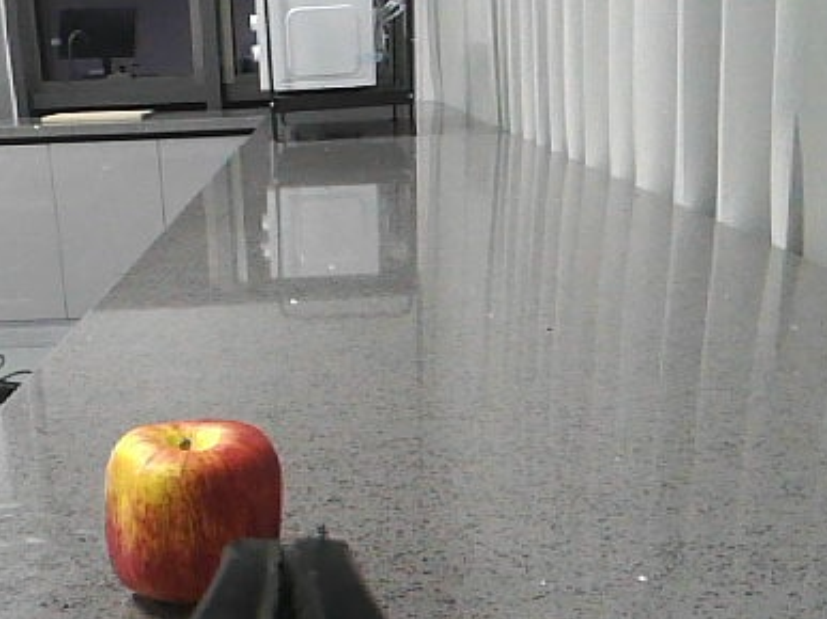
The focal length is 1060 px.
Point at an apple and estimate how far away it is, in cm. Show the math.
Pixel: (195, 506)
Endpoints: (105, 512), (281, 512)
Size in the image = 281 - 105 = 176 px
True size ≈ 6.8 cm
Depth = focal length * true size / size in the image = 1060 * 6.8 / 176 = 41.0 cm
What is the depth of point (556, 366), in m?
0.688
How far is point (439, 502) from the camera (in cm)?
49.0
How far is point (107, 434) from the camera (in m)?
0.608
